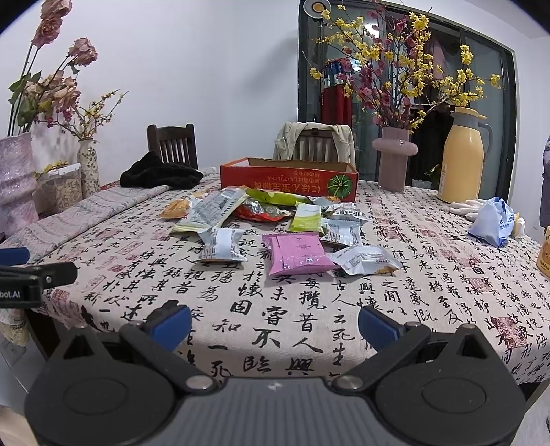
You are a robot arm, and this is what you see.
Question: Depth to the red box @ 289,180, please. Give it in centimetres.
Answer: 55.8 centimetres.

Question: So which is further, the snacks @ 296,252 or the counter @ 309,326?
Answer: The snacks.

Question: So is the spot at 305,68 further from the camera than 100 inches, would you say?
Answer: Nope.

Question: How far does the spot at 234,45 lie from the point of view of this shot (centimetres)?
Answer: 158.9 centimetres.

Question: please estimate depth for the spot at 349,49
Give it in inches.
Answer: 23.5 inches.

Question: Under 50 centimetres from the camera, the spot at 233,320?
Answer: Yep.

